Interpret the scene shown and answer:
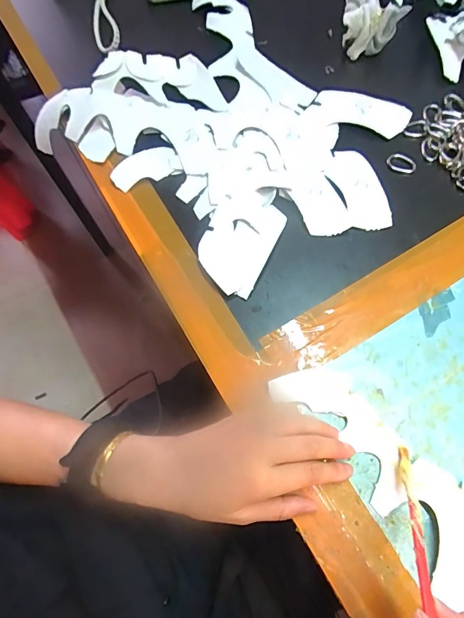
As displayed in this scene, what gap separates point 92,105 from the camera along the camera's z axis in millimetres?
432

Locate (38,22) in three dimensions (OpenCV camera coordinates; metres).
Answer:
(-0.379, -0.555, 0.900)

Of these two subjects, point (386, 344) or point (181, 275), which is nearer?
point (386, 344)

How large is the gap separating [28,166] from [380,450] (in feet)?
4.689

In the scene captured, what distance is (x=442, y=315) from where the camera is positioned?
0.328 m

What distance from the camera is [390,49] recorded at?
469 millimetres

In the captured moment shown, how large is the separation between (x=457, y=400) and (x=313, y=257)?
17.9cm

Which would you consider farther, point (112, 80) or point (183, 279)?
point (112, 80)

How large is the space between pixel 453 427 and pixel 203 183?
321 millimetres

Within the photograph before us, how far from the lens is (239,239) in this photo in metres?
0.359

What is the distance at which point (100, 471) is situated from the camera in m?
0.271

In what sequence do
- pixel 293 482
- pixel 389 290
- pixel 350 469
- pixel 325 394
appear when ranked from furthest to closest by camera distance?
pixel 389 290
pixel 325 394
pixel 350 469
pixel 293 482

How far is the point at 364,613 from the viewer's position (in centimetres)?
22.6

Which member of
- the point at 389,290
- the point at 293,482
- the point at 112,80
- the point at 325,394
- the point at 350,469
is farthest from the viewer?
the point at 112,80

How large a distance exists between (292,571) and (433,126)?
510mm

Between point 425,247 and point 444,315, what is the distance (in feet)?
0.232

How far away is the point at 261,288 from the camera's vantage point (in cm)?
34.5

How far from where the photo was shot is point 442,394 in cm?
29.4

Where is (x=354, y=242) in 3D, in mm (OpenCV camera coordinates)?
(119, -60, 366)

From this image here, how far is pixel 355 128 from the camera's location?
424 millimetres

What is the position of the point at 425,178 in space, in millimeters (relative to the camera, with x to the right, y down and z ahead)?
(200, -128, 397)

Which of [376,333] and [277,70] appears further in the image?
[277,70]

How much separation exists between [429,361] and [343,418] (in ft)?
0.303
